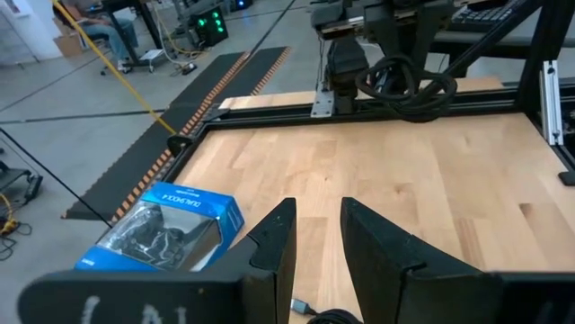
displacement to the blue box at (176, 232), fingertip origin, gripper axes
=> Along the gripper's own axes, the blue box is offset from the fingertips by 180 millimeters left, 187 millimeters down and 274 millimeters forward.
